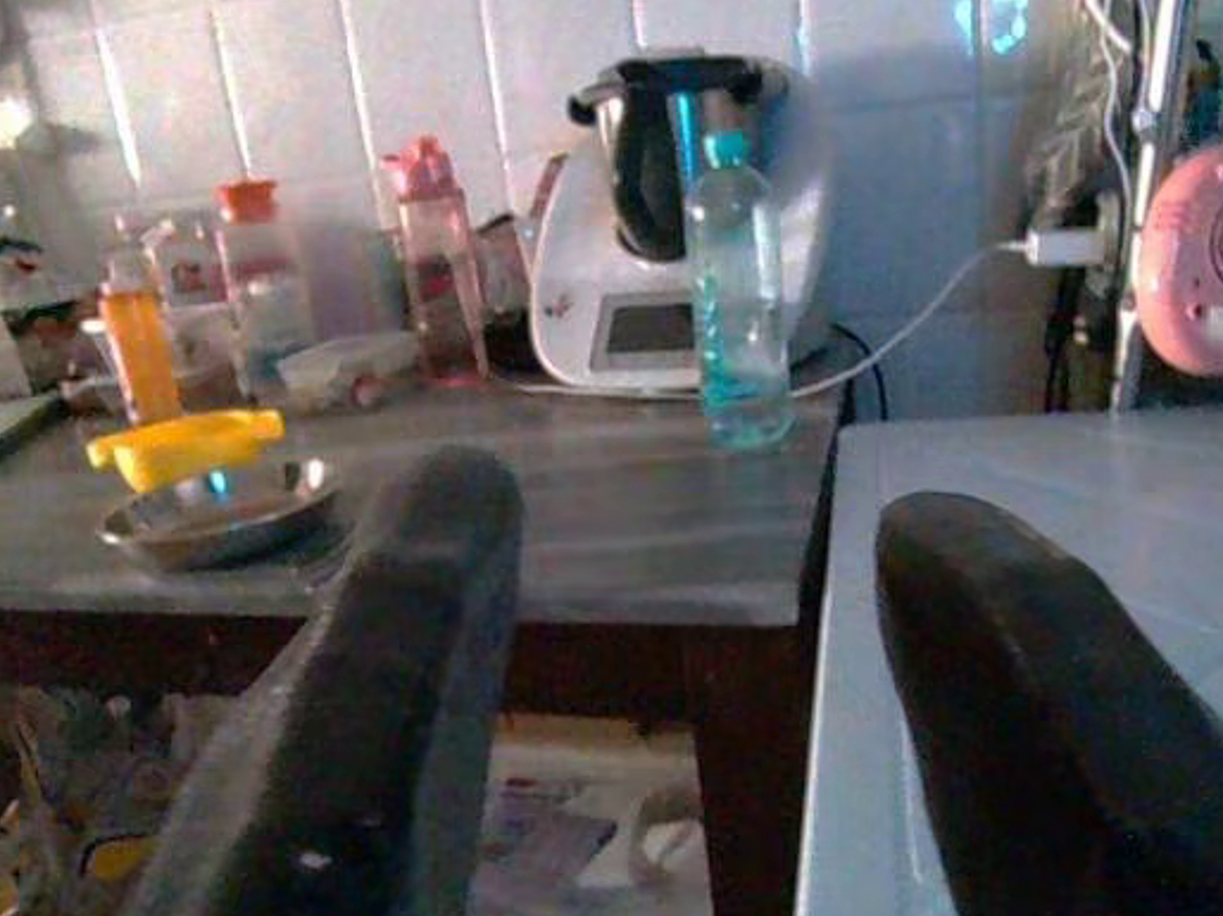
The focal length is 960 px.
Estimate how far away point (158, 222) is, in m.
1.257
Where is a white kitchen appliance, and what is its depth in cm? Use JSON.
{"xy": [610, 310], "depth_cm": 89.0}
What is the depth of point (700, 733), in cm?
51.0
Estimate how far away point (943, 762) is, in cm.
8.4
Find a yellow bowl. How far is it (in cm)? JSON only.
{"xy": [155, 455], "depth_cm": 69.1}
